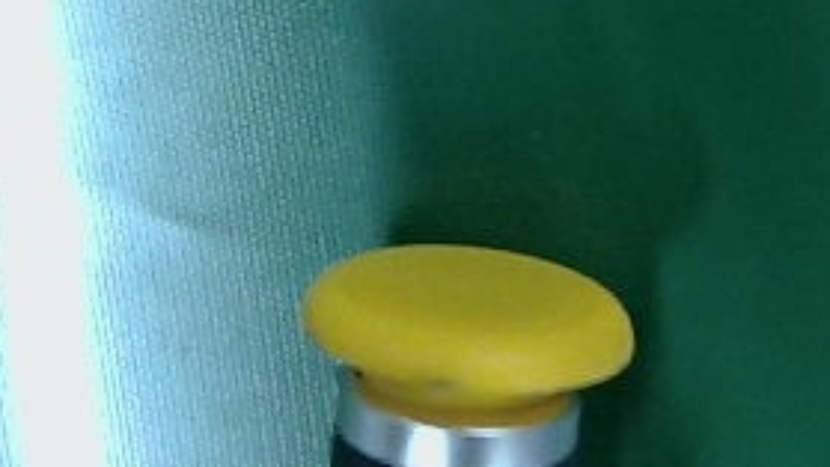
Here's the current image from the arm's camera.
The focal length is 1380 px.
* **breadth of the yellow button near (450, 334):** 2.3cm
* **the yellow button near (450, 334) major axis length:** 4.0cm
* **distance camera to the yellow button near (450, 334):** 16.3cm
